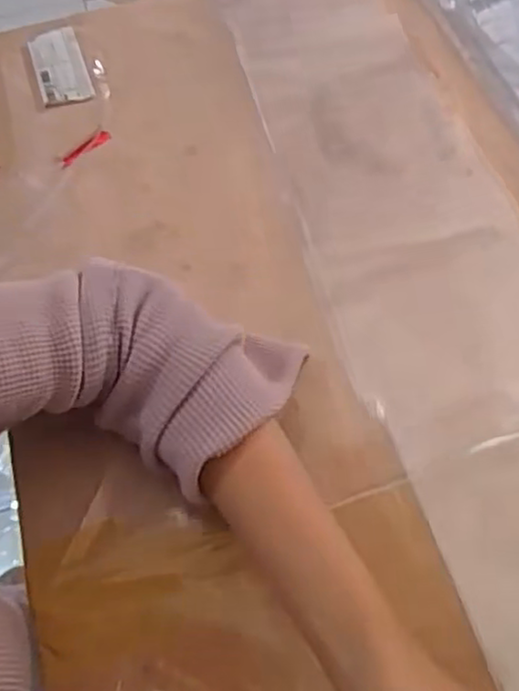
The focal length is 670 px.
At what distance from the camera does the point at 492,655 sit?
12.57 inches

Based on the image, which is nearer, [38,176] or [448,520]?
[448,520]

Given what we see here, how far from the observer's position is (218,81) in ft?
1.69

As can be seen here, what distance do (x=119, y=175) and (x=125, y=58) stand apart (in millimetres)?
122

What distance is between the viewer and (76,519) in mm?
364

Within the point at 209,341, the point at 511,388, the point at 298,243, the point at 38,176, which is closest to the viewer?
the point at 209,341

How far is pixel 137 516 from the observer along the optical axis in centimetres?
36.5

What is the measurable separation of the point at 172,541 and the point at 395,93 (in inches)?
14.08

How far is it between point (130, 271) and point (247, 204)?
5.08 inches

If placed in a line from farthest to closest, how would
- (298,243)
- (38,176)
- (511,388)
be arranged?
(38,176), (298,243), (511,388)

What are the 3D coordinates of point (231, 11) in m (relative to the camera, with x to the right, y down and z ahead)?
(-0.024, -0.279, 0.541)

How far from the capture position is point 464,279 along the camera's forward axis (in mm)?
420

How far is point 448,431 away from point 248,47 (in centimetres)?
34.0

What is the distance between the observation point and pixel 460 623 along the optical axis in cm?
32.8

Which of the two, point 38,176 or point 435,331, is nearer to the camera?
point 435,331

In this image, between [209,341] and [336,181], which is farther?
[336,181]

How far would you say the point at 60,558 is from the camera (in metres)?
0.35

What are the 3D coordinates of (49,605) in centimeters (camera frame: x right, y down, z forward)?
(-10.1, 12.5, 34.4)

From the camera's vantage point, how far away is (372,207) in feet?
1.48

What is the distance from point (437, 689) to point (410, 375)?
7.06 inches

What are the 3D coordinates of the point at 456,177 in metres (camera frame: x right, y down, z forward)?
(0.139, -0.118, 0.460)

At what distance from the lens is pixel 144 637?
339 mm

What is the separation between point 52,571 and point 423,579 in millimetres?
184
